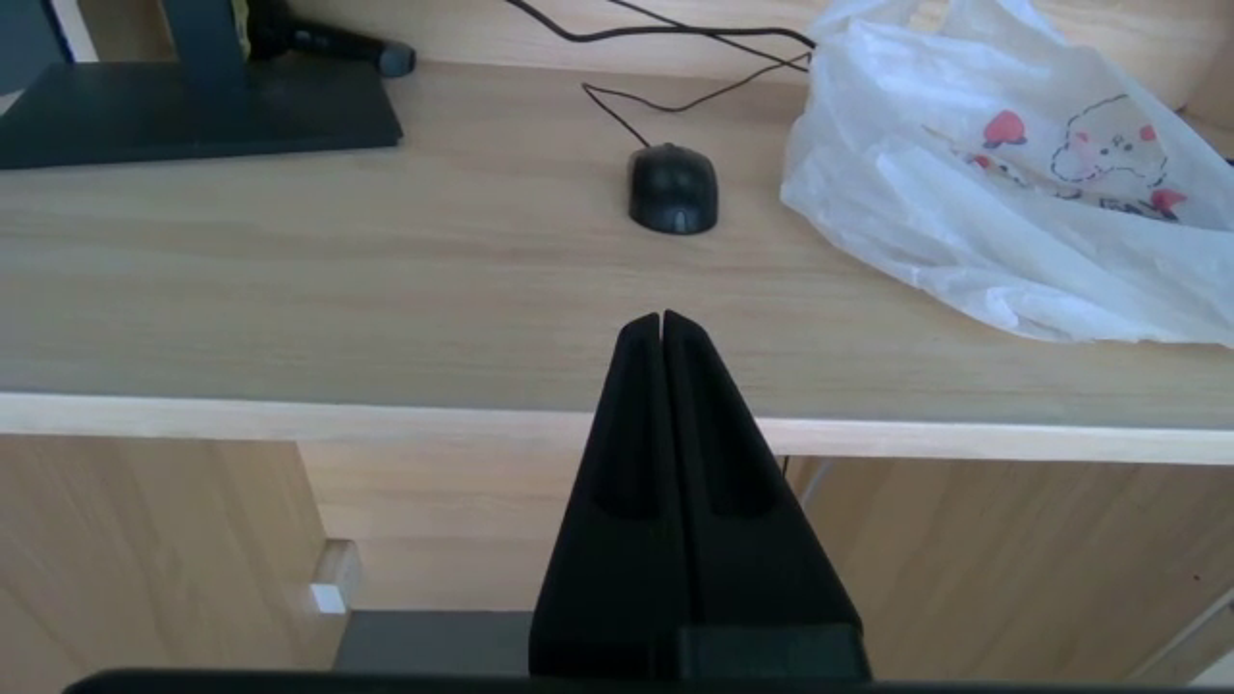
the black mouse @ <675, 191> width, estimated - 0.048 meters
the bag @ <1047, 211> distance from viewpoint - 0.261 meters
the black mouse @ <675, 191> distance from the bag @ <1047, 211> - 0.173 meters
